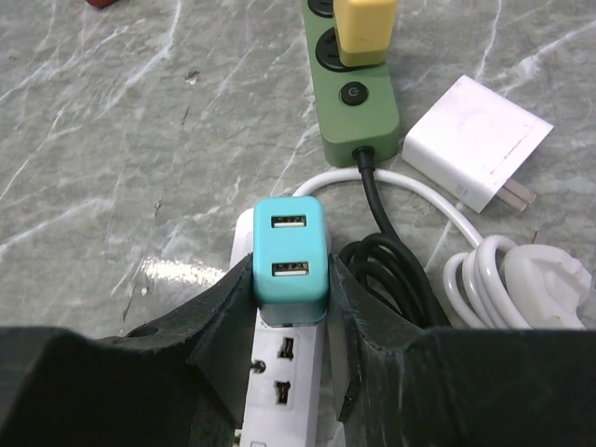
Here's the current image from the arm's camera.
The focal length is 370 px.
From the image, the width of the plug at (291, 278) is estimated at 25 mm.
In this image, the depth of the plug at (291, 278) is roughly 126 mm.
In this photo, of the white power strip and the white adapter at (475, 137), the more distant one is the white adapter.
Judging from the image, the plug at (291, 278) is about 51 mm long.
